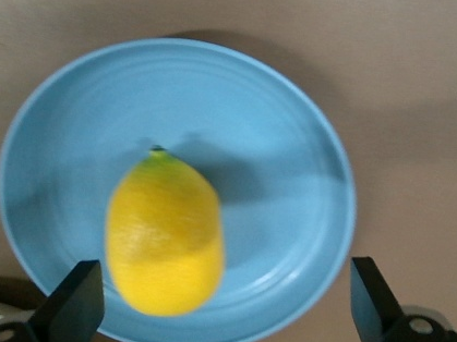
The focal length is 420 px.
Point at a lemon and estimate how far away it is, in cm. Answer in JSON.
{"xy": [164, 239], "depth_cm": 20.0}
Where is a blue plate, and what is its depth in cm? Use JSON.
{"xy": [203, 100], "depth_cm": 23.6}
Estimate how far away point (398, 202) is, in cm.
26.2
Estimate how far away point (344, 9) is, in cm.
22.7
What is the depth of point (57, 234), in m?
0.254
